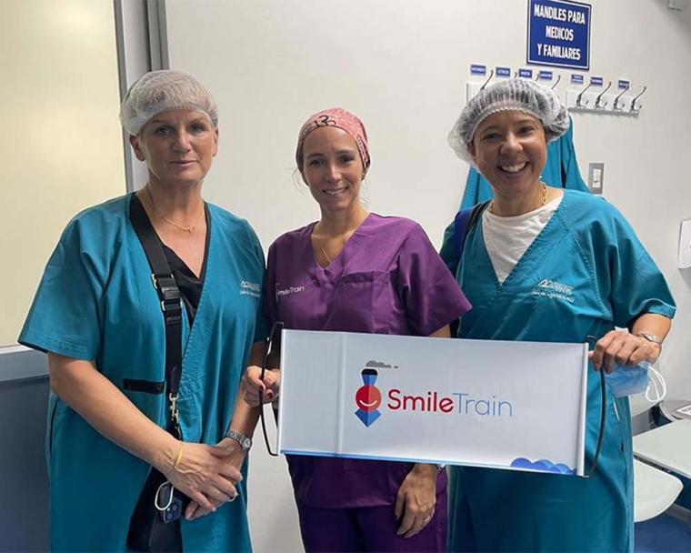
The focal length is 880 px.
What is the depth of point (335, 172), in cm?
185.5
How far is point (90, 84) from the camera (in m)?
2.307
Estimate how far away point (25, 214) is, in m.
2.284
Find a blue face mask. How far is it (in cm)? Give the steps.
Position in the image: (635, 381)
Endpoints: (605, 377), (665, 387)
Span in the image = √((665 − 605)² + (387 − 377)²) = 61 px
Physical span ≈ 12.7 cm
Depth = focal length × physical span / span in the image = 880 × 12.7 / 61 = 183.2 cm
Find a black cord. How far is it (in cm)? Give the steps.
Position in the image: (601, 417)
Endpoints: (588, 477), (595, 339)
Span in the image = √((595 − 588)² + (477 − 339)²) = 138 px
Physical span ≈ 27.2 cm
Depth = focal length × physical span / span in the image = 880 × 27.2 / 138 = 173.4 cm
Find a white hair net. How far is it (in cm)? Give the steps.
Position in the image: (507, 102)
Endpoints: (454, 125), (560, 100)
Span in the image = √((560 − 454)² + (125 − 100)²) = 109 px
Physical span ≈ 23.9 cm
Depth = focal length × physical span / span in the image = 880 × 23.9 / 109 = 193.0 cm
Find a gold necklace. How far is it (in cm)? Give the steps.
Position in the image: (543, 198)
Endpoints: (487, 207), (546, 192)
Span in the image = √((546 − 487)² + (207 − 192)²) = 61 px
Physical span ≈ 14.2 cm
Depth = focal length × physical span / span in the image = 880 × 14.2 / 61 = 204.9 cm
